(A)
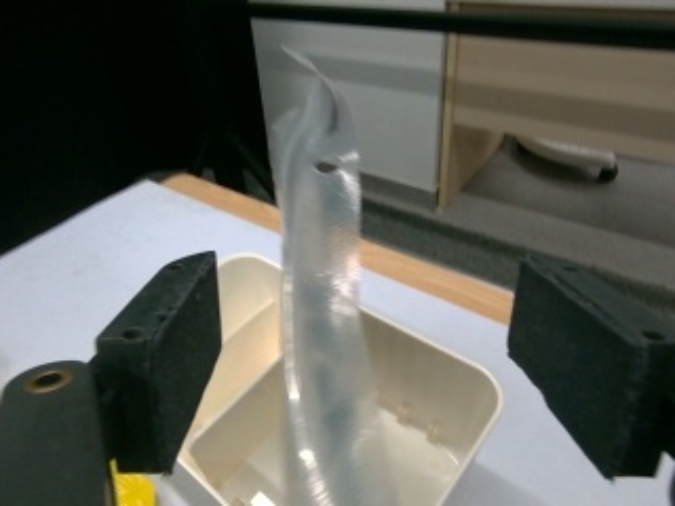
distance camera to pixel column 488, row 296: 48 cm.
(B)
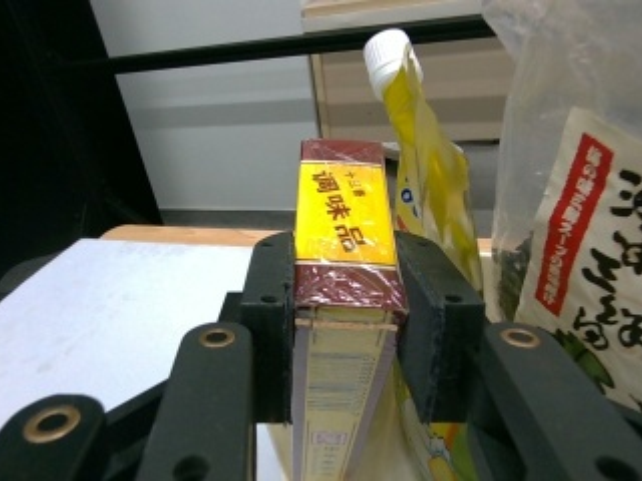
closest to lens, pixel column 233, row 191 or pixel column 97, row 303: Pixel column 97, row 303.
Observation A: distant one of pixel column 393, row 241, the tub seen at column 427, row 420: Pixel column 393, row 241.
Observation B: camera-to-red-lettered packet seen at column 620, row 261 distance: 15 cm.
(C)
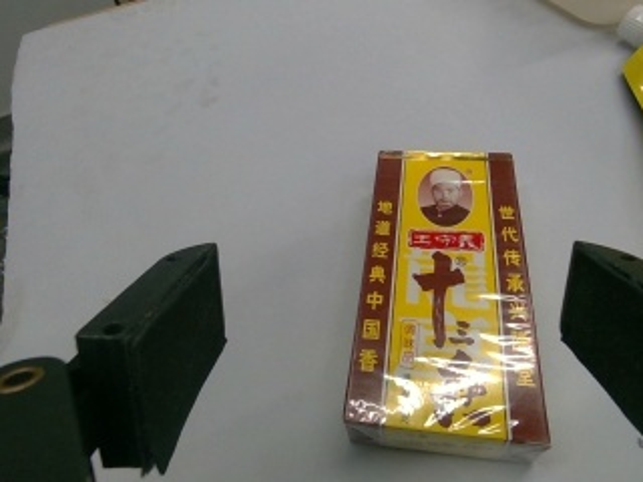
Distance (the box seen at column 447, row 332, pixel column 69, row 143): 25 cm.
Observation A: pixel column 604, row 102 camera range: 118 cm.
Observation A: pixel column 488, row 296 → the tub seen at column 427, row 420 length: 19 cm.
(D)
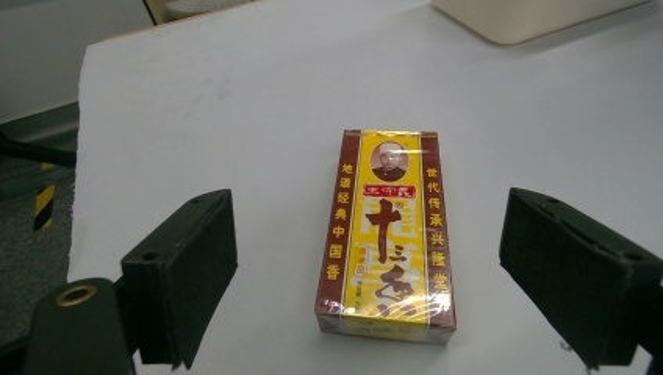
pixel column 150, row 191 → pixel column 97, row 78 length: 19 cm.
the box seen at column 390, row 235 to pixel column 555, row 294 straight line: 9 cm.
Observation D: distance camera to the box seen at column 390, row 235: 17 cm.
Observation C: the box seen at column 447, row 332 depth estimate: 14 cm.
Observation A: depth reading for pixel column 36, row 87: 128 cm.
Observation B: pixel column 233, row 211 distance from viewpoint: 166 cm.
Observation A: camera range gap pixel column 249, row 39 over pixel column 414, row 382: 105 cm.
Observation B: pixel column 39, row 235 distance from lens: 139 cm.
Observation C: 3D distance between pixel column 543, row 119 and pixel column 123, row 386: 24 cm.
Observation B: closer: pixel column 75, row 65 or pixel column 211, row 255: Pixel column 211, row 255.
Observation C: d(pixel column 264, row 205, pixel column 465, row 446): 14 cm.
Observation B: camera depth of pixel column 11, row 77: 120 cm.
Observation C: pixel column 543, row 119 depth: 23 cm.
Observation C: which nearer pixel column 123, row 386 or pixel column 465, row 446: Pixel column 123, row 386.
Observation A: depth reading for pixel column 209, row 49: 141 cm.
